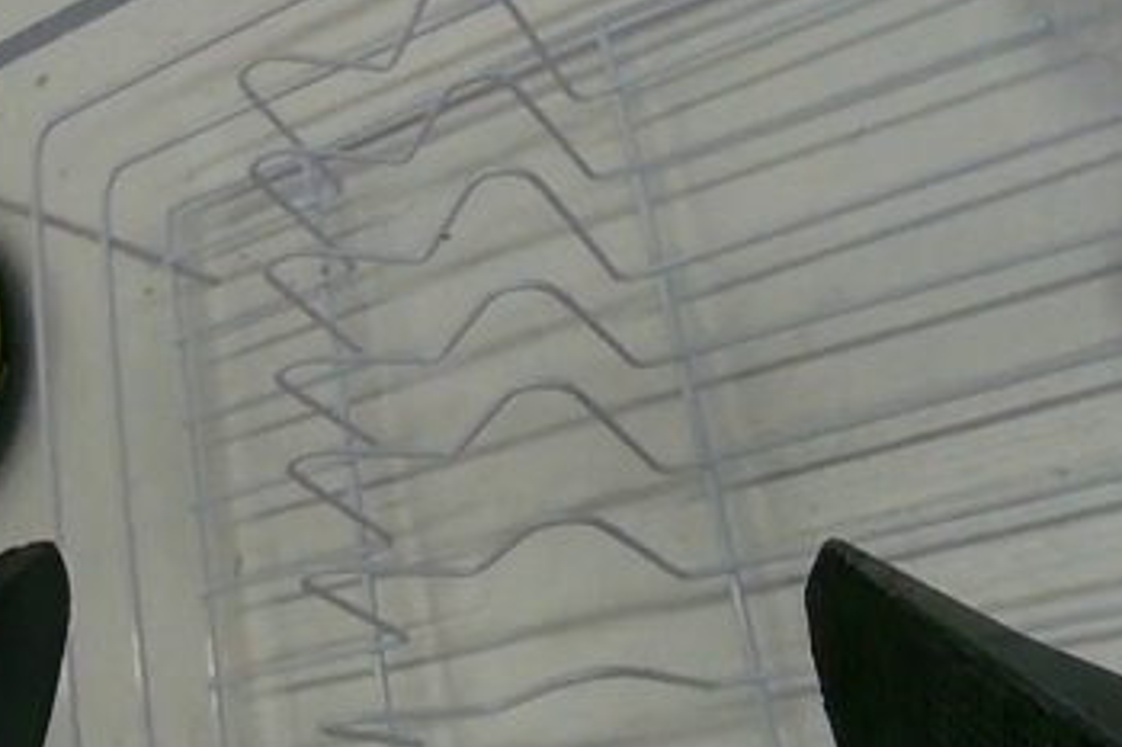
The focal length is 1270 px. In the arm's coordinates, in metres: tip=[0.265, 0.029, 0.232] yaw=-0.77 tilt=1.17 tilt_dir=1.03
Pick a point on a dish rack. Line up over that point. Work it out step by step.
Dish rack: pixel (665, 226)
Spot straight below the gripper: (819, 626)
Offset right in the image ≈ -0.038 m
Offset up in the image ≈ 0.122 m
Image right, in the arm's axes = (cos(yaw), sin(yaw)) = (cos(-0.77), sin(-0.77)) = (0.718, -0.696)
Image up, in the arm's axes = (-sin(yaw), cos(yaw)) = (0.696, 0.718)
Move = offset right * image right + offset up * image up = -0.038 * (0.718, -0.696) + 0.122 * (0.696, 0.718) = (0.058, 0.114) m
Target = tip + move = (0.265, 0.029) + (0.058, 0.114) = (0.323, 0.143) m
Distance to move = sqrt(0.058^2 + 0.114^2) = 0.128 m
Lined up to begin with (within 0.02 m)? 0.128 >= 0.02, so no
